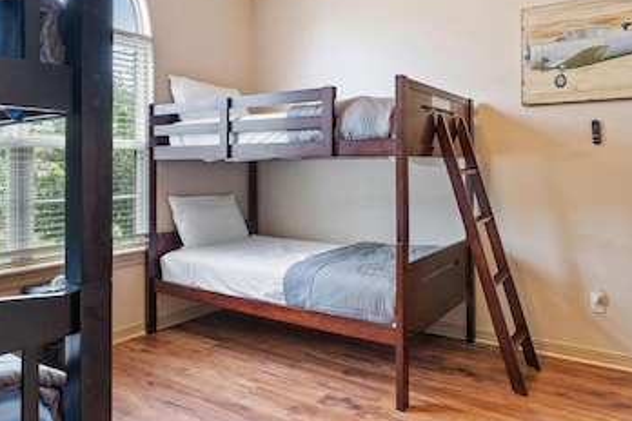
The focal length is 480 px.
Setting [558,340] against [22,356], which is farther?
[558,340]

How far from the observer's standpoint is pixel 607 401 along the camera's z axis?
231 centimetres

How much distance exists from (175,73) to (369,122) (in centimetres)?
170

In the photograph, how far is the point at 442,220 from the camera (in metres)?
3.19

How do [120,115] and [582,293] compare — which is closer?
[582,293]

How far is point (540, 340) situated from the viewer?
2.90 metres

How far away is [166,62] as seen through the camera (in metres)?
3.43

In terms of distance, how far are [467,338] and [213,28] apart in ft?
9.58

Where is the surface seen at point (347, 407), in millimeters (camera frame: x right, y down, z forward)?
(164, 910, 2399)

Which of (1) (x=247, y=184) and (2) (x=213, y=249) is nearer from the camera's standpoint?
(2) (x=213, y=249)

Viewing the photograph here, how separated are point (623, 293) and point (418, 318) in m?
1.20

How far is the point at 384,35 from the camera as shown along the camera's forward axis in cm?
329

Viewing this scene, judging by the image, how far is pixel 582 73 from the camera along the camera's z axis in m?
2.57

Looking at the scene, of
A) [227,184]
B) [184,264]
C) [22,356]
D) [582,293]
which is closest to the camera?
[22,356]

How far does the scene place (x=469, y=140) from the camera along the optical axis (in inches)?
107

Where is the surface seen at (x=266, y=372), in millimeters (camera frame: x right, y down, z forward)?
(-256, 869, 2813)

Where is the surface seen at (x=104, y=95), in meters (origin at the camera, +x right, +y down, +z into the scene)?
(-0.44, -0.25, 1.04)

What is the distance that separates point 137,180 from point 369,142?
183 cm

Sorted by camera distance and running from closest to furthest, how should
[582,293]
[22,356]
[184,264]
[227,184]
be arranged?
[22,356], [582,293], [184,264], [227,184]

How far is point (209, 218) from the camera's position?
3604mm

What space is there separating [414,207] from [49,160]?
2282 millimetres

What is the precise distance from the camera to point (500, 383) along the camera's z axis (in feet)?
8.37

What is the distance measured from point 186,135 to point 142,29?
808mm
